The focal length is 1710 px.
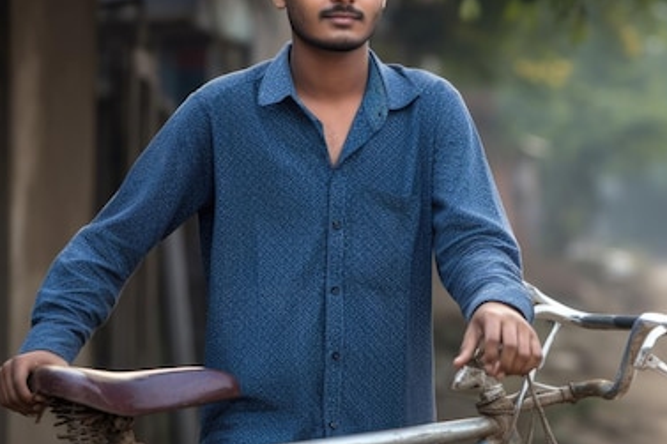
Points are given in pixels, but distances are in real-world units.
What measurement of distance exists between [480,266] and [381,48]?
12551 mm

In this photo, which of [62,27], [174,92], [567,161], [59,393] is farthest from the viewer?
[567,161]

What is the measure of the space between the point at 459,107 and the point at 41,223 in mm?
3979

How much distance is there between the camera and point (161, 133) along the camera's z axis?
2.83 metres

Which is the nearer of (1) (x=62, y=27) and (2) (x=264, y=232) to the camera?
(2) (x=264, y=232)

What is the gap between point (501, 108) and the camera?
35.4 m

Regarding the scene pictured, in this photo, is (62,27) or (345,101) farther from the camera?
(62,27)

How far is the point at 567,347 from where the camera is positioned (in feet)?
51.0

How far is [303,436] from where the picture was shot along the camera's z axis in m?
2.75

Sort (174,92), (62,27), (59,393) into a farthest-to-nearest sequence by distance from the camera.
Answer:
(174,92) → (62,27) → (59,393)

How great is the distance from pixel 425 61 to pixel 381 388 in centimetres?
1344

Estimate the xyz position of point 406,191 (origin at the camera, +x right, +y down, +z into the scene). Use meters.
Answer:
(0.12, -0.05, 2.78)

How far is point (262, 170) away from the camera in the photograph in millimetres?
2793

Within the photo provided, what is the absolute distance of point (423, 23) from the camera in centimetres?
1515

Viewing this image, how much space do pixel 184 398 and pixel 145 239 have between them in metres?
0.38

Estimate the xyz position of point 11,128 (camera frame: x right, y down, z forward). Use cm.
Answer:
(-119, -35, 634)

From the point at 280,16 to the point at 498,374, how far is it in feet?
27.7

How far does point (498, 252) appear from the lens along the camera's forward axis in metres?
2.67

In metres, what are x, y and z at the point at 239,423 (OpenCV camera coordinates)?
(-0.15, 0.32, 2.75)

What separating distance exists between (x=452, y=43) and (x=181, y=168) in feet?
41.3

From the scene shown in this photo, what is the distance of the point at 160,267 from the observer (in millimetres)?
8423

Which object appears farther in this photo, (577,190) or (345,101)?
(577,190)

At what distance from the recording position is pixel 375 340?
276 cm
